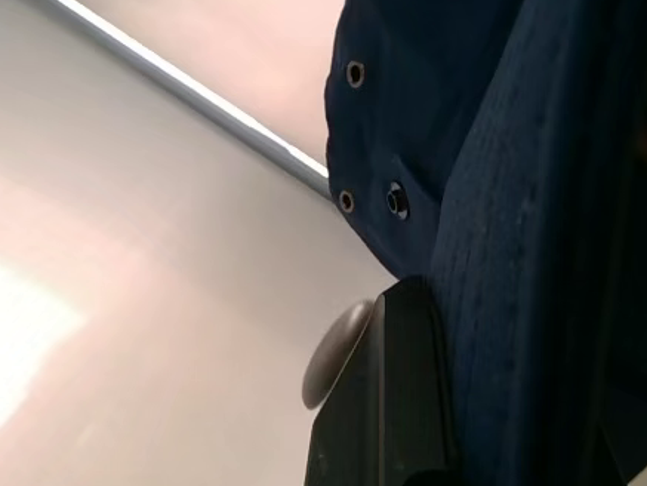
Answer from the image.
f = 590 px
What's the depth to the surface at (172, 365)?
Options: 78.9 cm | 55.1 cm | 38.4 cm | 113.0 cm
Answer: 78.9 cm
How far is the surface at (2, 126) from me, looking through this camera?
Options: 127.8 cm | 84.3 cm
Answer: 84.3 cm
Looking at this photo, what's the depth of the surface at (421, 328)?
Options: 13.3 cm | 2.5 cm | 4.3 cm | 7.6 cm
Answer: 7.6 cm
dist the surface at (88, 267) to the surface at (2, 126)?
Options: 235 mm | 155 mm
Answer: 235 mm
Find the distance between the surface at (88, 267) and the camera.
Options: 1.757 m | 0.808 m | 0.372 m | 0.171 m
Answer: 0.808 m
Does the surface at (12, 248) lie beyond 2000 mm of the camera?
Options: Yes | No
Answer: No
